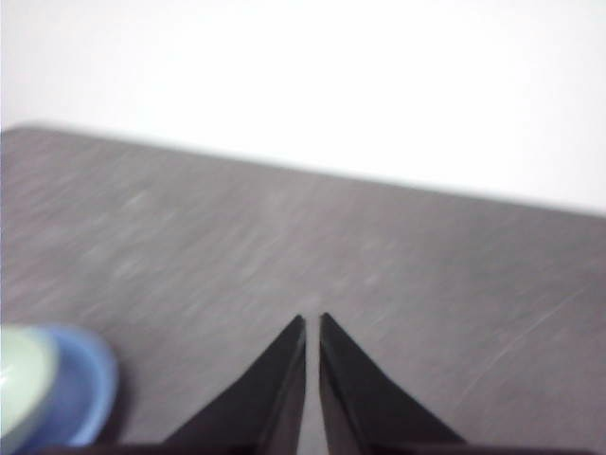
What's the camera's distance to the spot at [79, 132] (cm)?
92.3 centimetres.

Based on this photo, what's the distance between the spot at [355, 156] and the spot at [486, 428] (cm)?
50.3 centimetres.

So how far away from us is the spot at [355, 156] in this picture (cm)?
78.2 centimetres.

